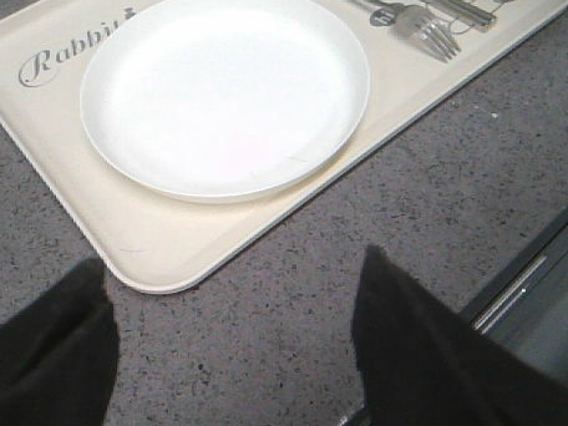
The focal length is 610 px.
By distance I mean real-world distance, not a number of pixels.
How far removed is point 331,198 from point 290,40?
12.9cm

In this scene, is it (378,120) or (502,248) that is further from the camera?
(378,120)

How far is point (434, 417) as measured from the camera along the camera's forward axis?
89 millimetres

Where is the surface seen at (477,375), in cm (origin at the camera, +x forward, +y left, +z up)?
(8.1, -2.4, -2.0)

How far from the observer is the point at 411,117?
1.223ft

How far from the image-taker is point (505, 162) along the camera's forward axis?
14.35 inches

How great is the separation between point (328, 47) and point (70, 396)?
347mm

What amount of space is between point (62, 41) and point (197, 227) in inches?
7.70

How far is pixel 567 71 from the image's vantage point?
1.315 ft

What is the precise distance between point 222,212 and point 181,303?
0.057 meters

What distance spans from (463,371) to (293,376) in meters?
0.226

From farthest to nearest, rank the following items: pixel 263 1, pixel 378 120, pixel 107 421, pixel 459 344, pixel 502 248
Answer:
pixel 263 1, pixel 378 120, pixel 502 248, pixel 107 421, pixel 459 344

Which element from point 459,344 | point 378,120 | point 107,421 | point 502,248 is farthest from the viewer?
point 378,120

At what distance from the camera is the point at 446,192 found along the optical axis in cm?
35.4

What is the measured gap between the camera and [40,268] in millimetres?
333

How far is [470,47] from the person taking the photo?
16.20 inches

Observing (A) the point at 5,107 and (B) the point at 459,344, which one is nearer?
(B) the point at 459,344

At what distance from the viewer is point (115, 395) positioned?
0.296m

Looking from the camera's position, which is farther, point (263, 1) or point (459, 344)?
point (263, 1)

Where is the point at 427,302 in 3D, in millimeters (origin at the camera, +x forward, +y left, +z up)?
(99, -22, -14)

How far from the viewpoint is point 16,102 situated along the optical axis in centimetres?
39.9

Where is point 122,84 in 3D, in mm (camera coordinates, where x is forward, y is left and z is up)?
(398, 108, 86)

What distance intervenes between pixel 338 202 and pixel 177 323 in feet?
0.368
